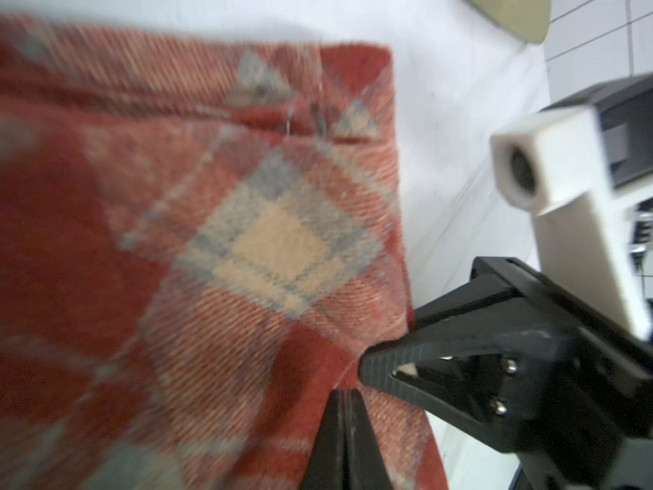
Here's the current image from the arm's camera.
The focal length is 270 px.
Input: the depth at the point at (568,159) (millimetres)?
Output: 93 millimetres
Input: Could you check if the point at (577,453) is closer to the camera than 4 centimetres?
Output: nope
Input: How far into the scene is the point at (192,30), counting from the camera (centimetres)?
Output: 9 centimetres
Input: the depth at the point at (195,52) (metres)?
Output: 0.09 metres
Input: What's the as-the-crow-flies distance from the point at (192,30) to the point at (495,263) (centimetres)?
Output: 16 centimetres
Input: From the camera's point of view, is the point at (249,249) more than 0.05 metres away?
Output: yep
